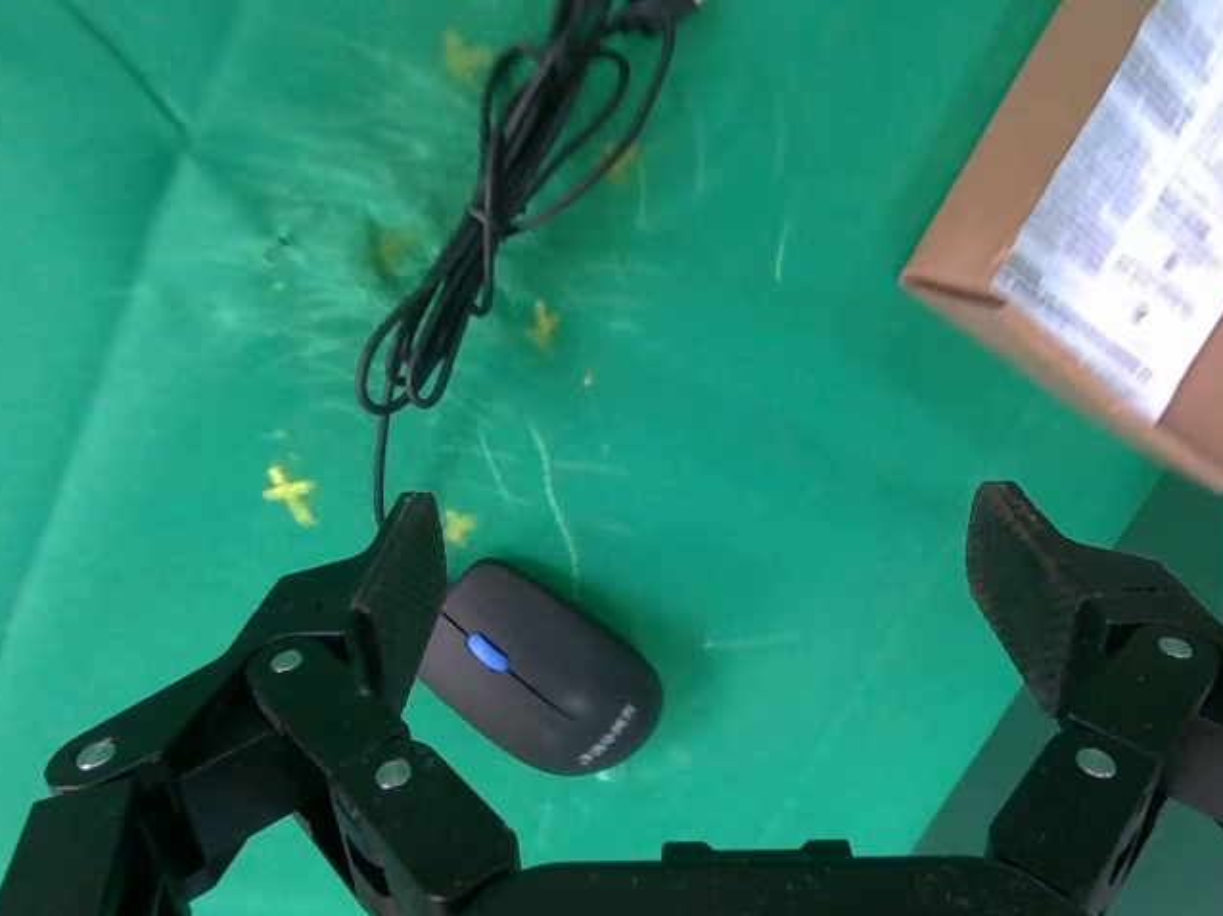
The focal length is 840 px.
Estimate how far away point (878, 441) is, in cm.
35.7
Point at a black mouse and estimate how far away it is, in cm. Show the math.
Location: (539, 667)
Edge pixels: (493, 740), (584, 612)
Apparent size = √((584 − 493)² + (740 − 612)²) = 157 px
Physical size ≈ 6.2 cm
Distance = focal length × physical size / apparent size = 840 × 6.2 / 157 = 33.2 cm
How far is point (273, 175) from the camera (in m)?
0.240
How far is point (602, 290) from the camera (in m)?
0.289
